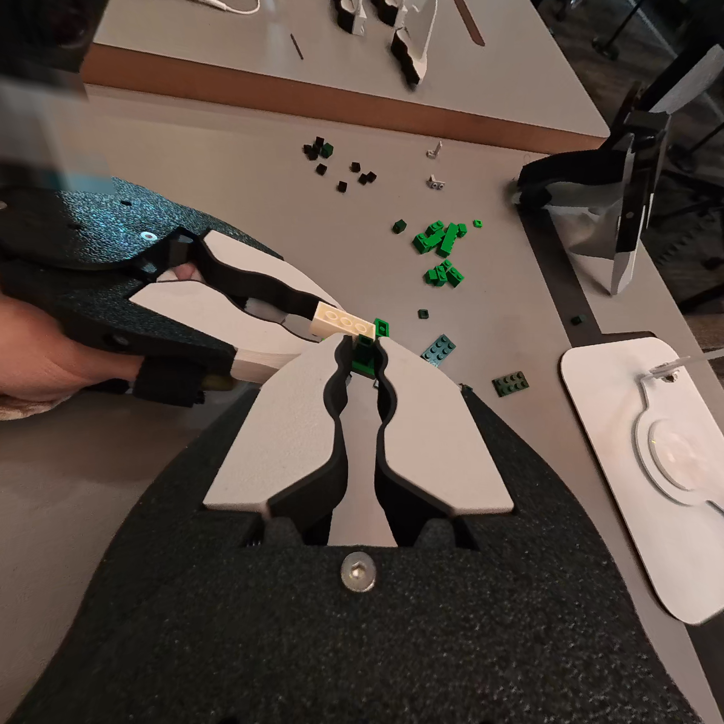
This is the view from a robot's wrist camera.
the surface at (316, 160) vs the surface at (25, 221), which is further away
the surface at (316, 160)
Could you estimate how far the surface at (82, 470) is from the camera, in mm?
around 174 millimeters
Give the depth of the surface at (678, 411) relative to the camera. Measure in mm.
around 298 millimeters
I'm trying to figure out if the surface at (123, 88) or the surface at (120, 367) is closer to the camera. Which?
the surface at (120, 367)
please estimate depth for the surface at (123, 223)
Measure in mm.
around 124 millimeters
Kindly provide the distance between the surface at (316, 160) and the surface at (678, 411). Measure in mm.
around 436 millimeters
